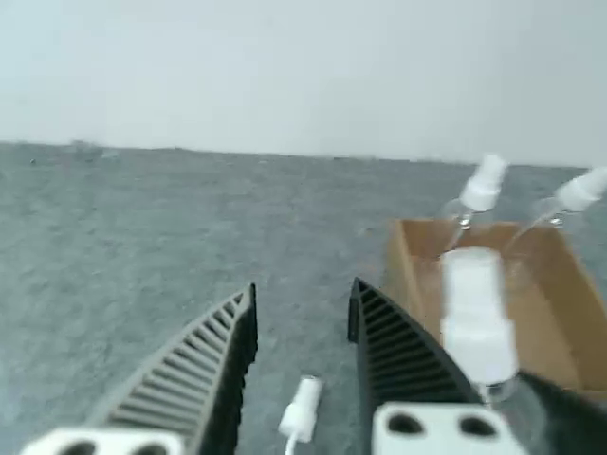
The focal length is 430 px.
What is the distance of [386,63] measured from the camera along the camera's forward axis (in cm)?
45.1

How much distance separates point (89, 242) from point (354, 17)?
322 millimetres

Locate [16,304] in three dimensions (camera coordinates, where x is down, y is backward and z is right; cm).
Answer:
(5.6, -32.8, -21.9)

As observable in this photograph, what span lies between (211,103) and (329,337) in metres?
0.29

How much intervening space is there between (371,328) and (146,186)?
36.2 centimetres

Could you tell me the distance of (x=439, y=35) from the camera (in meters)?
0.43

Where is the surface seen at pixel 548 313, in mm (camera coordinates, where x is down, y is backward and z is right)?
(72, -378, 216)

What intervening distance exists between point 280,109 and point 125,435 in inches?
17.37

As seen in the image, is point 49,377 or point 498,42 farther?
point 498,42

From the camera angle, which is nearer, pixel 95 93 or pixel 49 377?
pixel 49 377

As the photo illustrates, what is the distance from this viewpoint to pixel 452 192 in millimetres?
456

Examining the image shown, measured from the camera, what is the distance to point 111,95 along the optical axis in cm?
46.6

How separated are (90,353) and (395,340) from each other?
10.97 inches

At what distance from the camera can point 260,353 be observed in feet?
1.05

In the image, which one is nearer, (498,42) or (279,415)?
(279,415)

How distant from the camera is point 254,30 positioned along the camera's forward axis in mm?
424

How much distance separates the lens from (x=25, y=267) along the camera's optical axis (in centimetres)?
35.0

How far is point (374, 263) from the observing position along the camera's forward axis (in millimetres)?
380

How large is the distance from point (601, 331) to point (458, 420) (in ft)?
1.12

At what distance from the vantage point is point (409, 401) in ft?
0.27

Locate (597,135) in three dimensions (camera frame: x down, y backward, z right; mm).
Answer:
(-118, -523, 359)
